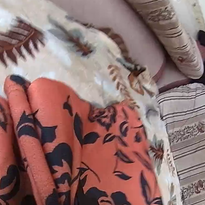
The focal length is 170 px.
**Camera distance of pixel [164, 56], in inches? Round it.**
~32 in

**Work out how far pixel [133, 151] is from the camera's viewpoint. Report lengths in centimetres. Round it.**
~19 cm

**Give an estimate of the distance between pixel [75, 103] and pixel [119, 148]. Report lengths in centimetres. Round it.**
~7 cm

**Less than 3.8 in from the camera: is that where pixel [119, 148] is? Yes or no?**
No

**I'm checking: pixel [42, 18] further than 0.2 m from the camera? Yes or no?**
Yes

